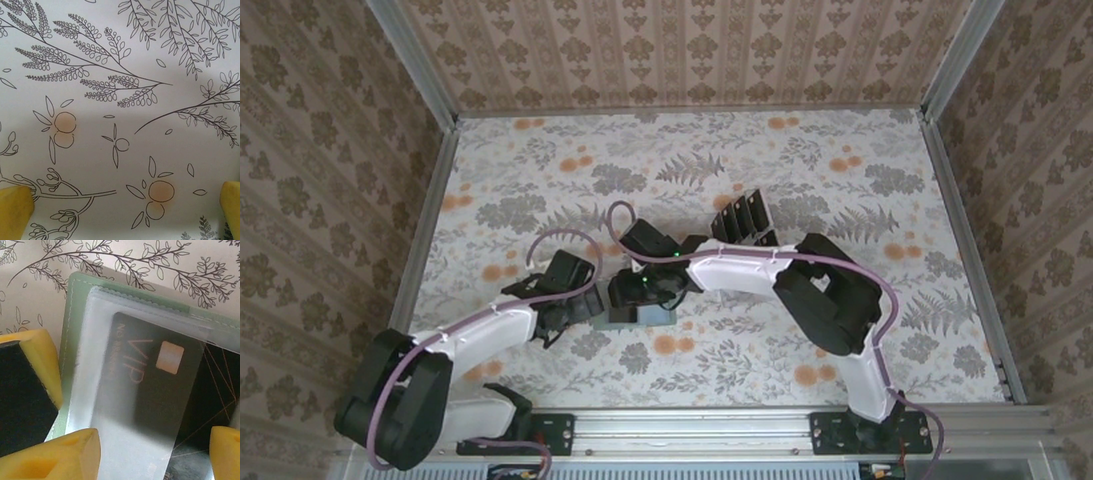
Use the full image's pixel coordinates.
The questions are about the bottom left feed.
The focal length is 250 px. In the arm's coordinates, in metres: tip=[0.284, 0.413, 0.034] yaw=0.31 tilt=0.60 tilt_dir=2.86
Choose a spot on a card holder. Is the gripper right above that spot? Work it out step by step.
Card holder: pixel (74, 317)
Going straight down, the gripper lands at: (170, 425)
Error right in the image ≈ -0.053 m
Error up in the image ≈ 0.044 m
Image right, in the arm's axes = (cos(yaw), sin(yaw)) = (cos(0.31), sin(0.31)) = (0.952, 0.305)
Image up, in the arm's axes = (-sin(yaw), cos(yaw)) = (-0.305, 0.952)
Move = error right × image right + error up × image up = -0.053 × (0.952, 0.305) + 0.044 × (-0.305, 0.952) = (-0.064, 0.026) m
Goal = tip + move = (0.284, 0.413) + (-0.064, 0.026) = (0.220, 0.439) m
Distance to move = √((-0.064)² + 0.026²) = 0.069 m
Lined up (within 0.02 m)? 0.069 ≥ 0.02, so no
